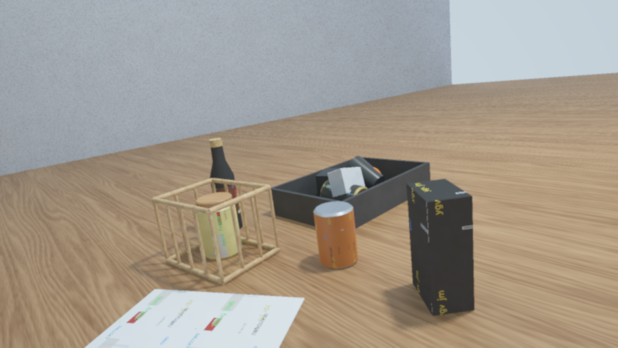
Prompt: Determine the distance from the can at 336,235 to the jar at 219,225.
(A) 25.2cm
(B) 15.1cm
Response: (A) 25.2cm

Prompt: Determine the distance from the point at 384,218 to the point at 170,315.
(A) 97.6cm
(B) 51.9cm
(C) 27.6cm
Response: (B) 51.9cm

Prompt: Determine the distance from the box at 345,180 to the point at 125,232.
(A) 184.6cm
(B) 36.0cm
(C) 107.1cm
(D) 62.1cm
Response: (D) 62.1cm

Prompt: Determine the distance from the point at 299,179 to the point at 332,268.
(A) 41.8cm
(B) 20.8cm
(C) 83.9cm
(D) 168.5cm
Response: (A) 41.8cm

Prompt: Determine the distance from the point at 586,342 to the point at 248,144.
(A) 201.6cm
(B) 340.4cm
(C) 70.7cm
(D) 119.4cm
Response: (A) 201.6cm

